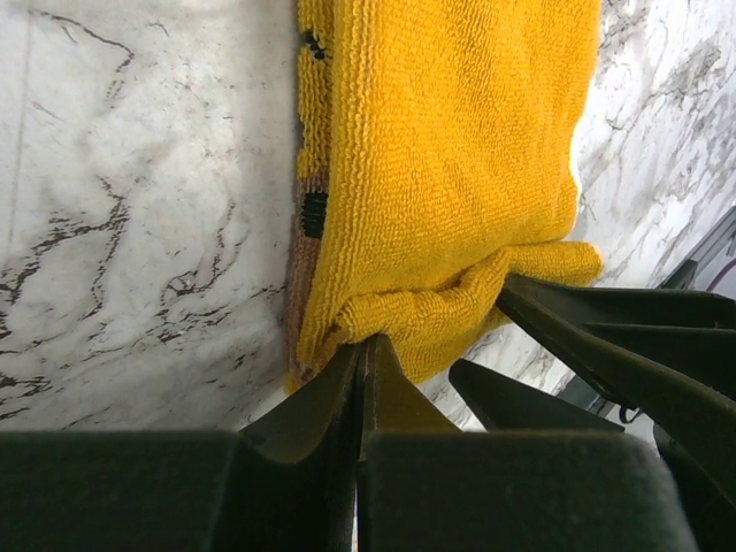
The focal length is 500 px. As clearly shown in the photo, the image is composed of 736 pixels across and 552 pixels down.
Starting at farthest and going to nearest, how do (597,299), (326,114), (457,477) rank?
(597,299) > (326,114) > (457,477)

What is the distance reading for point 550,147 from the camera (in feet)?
0.579

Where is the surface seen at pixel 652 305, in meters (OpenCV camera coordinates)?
(0.099, 0.010, 0.169)

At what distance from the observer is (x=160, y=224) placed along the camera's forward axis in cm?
10.4

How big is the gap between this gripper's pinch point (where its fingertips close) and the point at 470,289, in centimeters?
4.3

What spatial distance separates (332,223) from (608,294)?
110 millimetres

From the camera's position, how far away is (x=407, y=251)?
134 mm

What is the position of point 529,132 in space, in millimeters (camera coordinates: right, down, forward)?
(53, -47, 161)

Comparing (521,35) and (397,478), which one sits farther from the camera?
(521,35)

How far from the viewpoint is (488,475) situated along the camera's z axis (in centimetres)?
3.2

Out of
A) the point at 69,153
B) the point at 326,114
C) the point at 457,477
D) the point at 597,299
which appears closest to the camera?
the point at 457,477

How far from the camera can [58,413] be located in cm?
10.3

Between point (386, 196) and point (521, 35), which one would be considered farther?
point (521, 35)

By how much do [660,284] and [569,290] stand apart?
0.369 meters

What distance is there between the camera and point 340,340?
0.133 metres

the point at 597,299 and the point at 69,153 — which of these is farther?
the point at 597,299

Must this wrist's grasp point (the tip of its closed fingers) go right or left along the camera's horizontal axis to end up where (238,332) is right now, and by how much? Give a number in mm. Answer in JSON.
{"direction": "left", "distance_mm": 32}

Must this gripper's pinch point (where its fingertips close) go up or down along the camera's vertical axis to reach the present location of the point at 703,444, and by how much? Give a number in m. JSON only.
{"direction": "down", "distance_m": 0.021}

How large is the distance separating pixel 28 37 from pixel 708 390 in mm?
157

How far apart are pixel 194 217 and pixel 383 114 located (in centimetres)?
4.8

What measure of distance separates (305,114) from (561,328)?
0.099 metres

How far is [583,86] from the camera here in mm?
186

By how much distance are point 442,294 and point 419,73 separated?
2.71 inches

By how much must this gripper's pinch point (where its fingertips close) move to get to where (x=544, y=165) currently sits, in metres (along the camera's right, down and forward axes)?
(0.064, -0.060, 0.026)

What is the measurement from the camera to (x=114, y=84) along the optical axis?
0.292 feet

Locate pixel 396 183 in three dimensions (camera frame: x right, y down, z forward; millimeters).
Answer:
(7, -23, 123)

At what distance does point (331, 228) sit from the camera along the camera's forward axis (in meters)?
0.118
